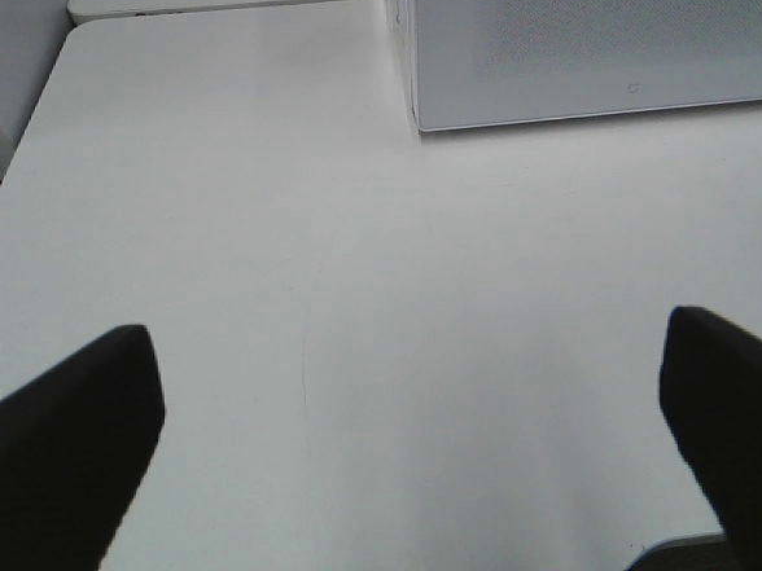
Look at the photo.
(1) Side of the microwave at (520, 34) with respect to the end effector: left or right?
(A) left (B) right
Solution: (B)
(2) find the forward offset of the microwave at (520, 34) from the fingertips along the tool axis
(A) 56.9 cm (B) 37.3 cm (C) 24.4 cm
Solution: (B)
